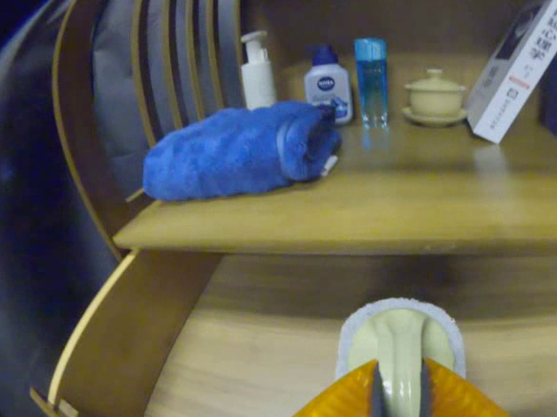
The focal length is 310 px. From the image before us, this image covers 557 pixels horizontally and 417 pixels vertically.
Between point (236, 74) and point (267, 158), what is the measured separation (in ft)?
0.97

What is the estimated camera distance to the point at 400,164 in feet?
0.88

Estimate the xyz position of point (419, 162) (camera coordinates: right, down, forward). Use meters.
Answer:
(0.126, -0.051, 0.264)

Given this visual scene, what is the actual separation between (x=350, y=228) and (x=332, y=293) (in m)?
0.12

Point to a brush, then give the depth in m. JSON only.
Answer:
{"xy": [401, 343], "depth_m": 0.123}

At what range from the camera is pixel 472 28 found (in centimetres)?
32.8

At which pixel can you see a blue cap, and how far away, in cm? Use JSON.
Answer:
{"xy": [324, 56], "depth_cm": 38.3}

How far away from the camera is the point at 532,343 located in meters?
0.16

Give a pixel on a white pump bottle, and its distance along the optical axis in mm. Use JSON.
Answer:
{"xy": [257, 72], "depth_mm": 408}

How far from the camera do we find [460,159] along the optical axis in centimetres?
25.5

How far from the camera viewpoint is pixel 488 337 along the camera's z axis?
0.607 ft

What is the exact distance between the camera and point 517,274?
229 millimetres

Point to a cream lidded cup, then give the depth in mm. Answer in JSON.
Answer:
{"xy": [435, 96], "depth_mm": 328}

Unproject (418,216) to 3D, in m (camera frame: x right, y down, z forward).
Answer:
(0.090, 0.005, 0.187)

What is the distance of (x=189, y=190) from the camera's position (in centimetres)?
27.4

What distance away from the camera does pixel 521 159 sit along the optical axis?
0.23 metres

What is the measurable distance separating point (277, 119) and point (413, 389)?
9.73 inches

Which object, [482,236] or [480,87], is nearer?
[482,236]

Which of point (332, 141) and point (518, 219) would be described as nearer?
point (518, 219)

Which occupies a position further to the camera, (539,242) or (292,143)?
(292,143)

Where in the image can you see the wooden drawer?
[130, 348]

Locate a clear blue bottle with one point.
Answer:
(371, 82)

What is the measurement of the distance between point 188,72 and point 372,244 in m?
0.34
